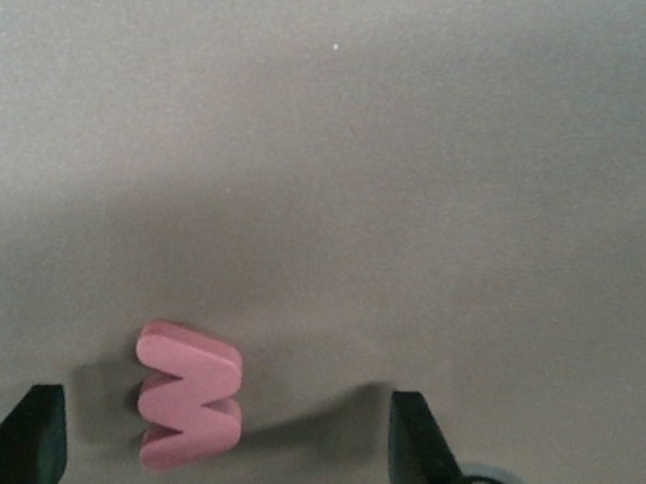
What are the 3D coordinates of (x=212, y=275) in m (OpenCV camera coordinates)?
(-0.026, 0.008, 0.149)

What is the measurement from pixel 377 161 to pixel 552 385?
72mm

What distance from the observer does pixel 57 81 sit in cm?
13.2

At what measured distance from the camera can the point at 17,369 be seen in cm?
15.1

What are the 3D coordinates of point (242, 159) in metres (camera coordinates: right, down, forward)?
(-0.018, -0.019, 0.141)

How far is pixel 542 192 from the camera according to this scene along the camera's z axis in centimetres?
15.0

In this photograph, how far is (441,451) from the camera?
130 mm

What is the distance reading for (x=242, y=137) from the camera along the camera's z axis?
14.0 centimetres

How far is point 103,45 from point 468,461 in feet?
0.440

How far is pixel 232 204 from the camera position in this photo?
0.144 m

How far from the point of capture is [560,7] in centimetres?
13.8

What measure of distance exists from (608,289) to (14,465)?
13.6 cm

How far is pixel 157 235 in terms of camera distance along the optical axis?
14.5 cm

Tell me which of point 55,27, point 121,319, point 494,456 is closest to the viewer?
point 55,27

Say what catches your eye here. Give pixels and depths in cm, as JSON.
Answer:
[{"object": "pink letter", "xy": [187, 393], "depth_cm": 14.9}]

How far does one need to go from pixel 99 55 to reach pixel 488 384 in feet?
0.393

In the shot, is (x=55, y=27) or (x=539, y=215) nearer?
(x=55, y=27)
